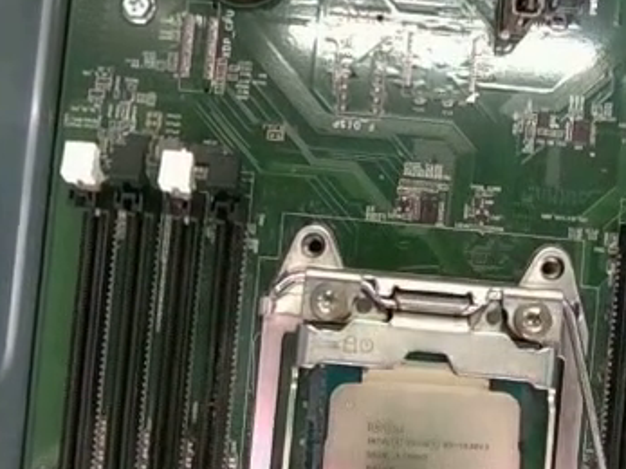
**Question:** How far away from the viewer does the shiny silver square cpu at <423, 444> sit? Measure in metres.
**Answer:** 0.156m

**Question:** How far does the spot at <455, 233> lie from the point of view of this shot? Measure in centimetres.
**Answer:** 16.6cm

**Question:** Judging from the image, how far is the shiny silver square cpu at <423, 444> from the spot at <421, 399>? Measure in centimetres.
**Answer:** 1.0cm

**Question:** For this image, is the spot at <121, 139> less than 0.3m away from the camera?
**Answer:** Yes

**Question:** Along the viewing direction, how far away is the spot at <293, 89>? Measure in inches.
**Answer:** 6.7in

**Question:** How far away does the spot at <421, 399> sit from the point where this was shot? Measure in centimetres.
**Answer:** 15.7cm

